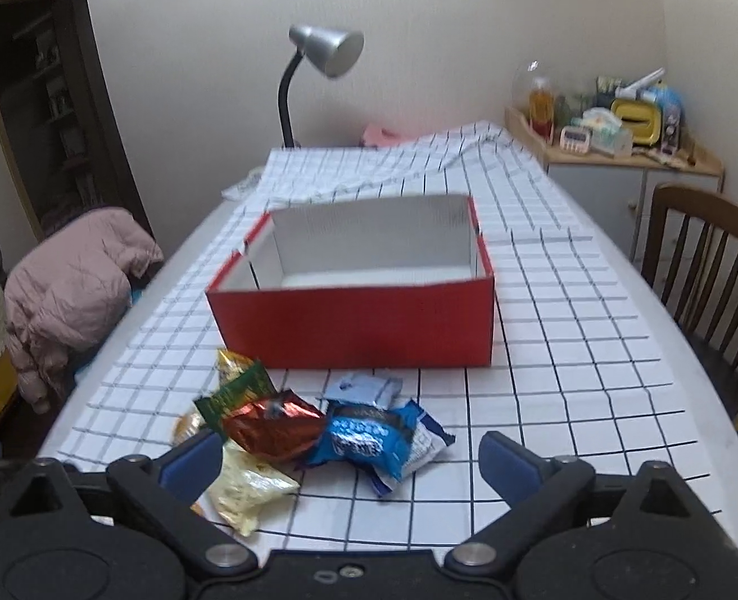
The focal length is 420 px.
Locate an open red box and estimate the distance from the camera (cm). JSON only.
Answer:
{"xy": [362, 320], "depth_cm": 39.0}

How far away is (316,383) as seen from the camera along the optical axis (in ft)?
1.390

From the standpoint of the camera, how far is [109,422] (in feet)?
1.322

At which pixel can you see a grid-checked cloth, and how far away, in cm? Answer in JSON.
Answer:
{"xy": [558, 348], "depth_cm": 42.1}

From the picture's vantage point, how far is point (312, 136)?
1.225 metres

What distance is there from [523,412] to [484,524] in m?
0.120

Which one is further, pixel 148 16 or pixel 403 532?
pixel 148 16

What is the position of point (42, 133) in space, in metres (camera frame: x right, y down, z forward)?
(-2.682, -1.478, 2.502)

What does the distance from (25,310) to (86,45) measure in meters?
2.207

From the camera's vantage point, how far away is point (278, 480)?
0.300 m

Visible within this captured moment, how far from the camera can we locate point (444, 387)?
39.8 cm

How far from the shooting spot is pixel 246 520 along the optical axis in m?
0.283

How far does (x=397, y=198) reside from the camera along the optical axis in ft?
1.773

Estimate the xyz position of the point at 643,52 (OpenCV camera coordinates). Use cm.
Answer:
(87.7, -81.6, 94.8)

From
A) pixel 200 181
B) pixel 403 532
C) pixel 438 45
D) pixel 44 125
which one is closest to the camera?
pixel 403 532

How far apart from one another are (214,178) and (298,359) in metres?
1.072

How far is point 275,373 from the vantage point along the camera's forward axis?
0.444 meters

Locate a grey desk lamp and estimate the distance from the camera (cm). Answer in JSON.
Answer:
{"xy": [328, 50], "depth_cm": 82.4}

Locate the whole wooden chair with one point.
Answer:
(727, 280)

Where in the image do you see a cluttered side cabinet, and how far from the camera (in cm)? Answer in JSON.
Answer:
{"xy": [615, 140], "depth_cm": 87.5}

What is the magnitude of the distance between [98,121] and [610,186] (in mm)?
2880

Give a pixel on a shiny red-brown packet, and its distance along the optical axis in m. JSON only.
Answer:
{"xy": [272, 424], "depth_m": 0.299}

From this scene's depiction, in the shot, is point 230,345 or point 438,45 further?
point 438,45
